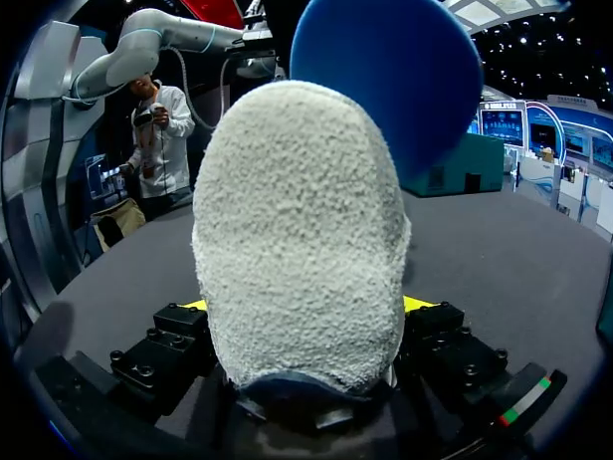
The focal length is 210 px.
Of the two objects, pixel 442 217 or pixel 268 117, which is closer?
pixel 268 117

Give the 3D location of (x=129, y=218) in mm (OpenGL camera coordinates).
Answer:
(-1627, 79, -1440)

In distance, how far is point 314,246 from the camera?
52mm

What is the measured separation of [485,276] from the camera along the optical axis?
14.1 centimetres

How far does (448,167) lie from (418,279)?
1.029 ft

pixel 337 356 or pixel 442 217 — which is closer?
pixel 337 356

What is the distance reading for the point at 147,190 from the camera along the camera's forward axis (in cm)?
101.0

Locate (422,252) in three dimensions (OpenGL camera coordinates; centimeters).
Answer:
(12.4, -2.5, -20.1)

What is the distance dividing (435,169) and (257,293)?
42.0cm

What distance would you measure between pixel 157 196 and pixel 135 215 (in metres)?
0.761

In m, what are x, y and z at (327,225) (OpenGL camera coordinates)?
(0.005, 0.001, -0.052)

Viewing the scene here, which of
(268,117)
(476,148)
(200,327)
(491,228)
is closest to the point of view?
(268,117)

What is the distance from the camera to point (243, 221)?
0.054 metres

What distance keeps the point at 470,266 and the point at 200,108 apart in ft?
10.084

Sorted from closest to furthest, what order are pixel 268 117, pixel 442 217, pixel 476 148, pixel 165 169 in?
1. pixel 268 117
2. pixel 442 217
3. pixel 476 148
4. pixel 165 169

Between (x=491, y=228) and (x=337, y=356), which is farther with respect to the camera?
(x=491, y=228)

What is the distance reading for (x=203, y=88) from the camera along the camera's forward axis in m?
2.159

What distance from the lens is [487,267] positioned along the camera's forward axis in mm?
152

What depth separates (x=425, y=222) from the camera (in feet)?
0.878

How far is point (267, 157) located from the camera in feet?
0.167

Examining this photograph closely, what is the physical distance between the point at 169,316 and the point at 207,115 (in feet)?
9.652

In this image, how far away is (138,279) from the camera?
190 mm

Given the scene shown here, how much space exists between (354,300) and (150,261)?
28.7cm
